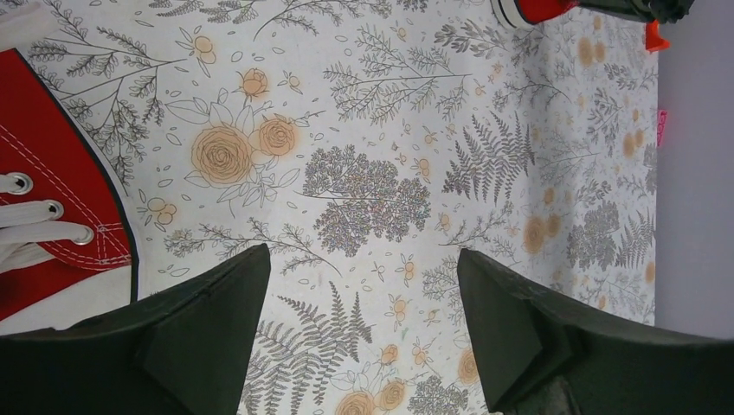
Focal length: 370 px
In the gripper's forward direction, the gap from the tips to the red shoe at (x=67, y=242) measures 1.8cm.
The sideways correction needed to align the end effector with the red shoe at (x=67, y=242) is 14.0cm left.
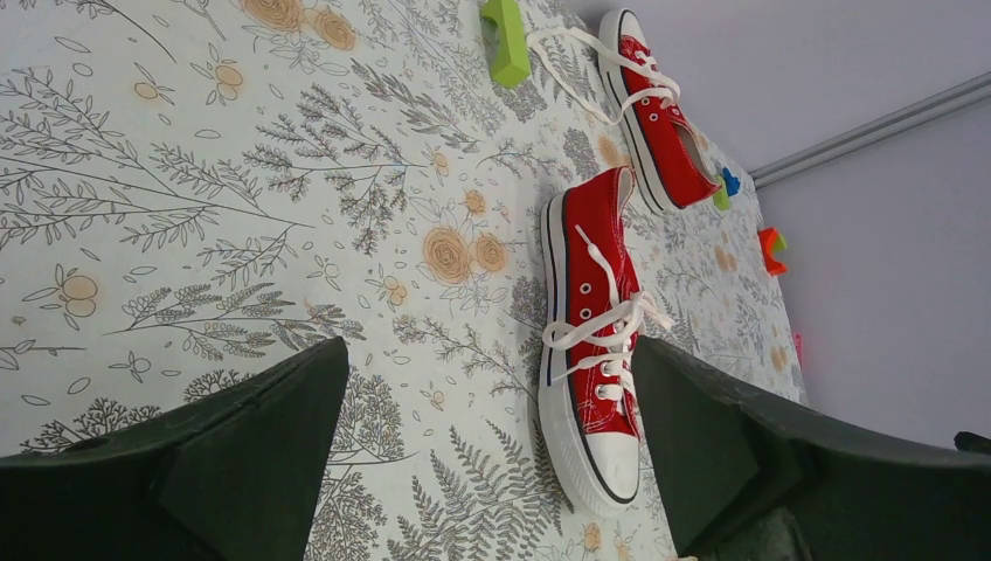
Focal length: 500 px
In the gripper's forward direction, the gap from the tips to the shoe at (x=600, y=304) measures 13.7cm.
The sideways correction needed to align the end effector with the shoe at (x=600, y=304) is 7.4cm right.
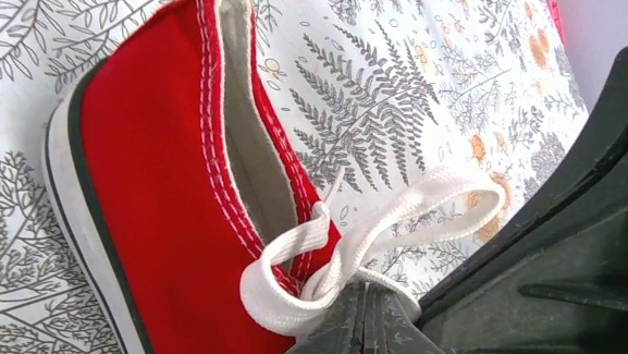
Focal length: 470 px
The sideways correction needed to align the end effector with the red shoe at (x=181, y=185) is 4.7cm left.
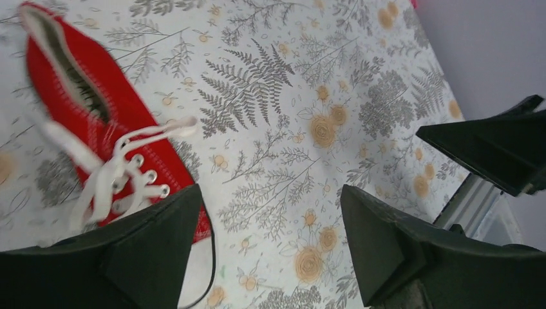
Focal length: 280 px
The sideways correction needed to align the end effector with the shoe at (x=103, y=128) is 12.0cm left.
